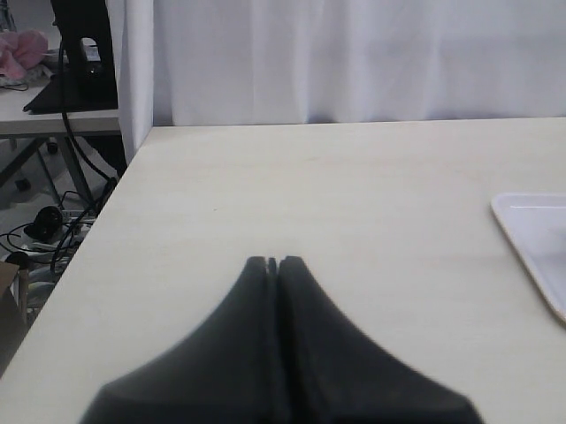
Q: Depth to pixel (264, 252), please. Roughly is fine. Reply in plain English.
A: I'd say 0.47 meters.
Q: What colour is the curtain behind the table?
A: White
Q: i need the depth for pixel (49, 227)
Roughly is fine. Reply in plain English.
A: It's about 1.53 meters away.
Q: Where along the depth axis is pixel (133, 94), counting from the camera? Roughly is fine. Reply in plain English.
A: Around 0.68 meters.
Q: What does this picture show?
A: A dark gripper points over a mostly bare pale tabletop, with a shallow tray at the right edge, a white curtain behind, and black cables and equipment on the left.
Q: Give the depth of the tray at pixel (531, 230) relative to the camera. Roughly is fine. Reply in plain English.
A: Maybe 0.49 meters.
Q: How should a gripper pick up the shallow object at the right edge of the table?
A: Grasp its raised rim and keep it level.
